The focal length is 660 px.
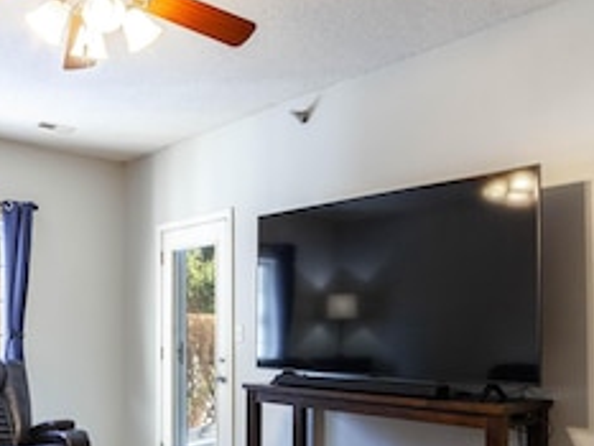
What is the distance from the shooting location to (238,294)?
4.60 metres

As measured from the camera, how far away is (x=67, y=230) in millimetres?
5301

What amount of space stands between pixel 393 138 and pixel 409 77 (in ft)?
1.07

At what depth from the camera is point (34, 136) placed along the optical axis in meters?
4.94

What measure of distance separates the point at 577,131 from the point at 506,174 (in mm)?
480

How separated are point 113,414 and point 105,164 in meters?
2.17

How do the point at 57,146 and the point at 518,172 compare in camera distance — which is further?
the point at 57,146

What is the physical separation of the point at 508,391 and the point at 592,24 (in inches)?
65.2

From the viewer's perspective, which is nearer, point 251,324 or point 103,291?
point 251,324

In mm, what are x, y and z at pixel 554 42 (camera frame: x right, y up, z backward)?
(1125, 781, -3344)

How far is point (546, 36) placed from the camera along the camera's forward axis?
11.1ft

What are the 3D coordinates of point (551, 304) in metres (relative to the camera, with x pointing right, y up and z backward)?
(1.12, -0.40, -3.16)

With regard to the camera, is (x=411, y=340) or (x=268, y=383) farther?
(x=268, y=383)

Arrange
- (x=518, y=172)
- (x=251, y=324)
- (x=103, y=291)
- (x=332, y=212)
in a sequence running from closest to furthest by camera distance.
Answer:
(x=518, y=172)
(x=332, y=212)
(x=251, y=324)
(x=103, y=291)

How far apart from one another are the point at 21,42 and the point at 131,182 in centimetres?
244

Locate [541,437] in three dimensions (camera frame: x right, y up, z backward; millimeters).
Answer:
(1043, -953, -2951)

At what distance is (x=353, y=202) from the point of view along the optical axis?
3534 mm

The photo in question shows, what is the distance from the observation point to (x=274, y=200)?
4459mm

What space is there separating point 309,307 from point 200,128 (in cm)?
190

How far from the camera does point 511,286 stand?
2.89 metres

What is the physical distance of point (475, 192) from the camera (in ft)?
10.0

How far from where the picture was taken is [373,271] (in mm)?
3380

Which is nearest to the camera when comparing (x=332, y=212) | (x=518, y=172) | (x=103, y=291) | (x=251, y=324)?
(x=518, y=172)
